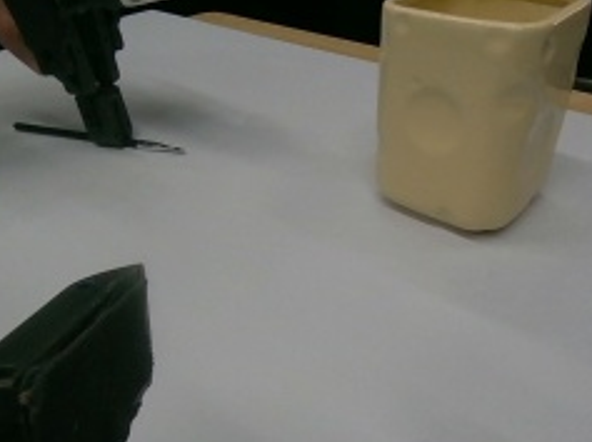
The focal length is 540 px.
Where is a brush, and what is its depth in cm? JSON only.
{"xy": [61, 133], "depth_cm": 40.9}
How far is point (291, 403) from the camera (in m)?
0.215
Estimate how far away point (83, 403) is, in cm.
7.1
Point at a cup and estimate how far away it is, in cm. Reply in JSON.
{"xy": [478, 108], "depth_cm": 24.7}
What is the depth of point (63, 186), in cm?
35.2
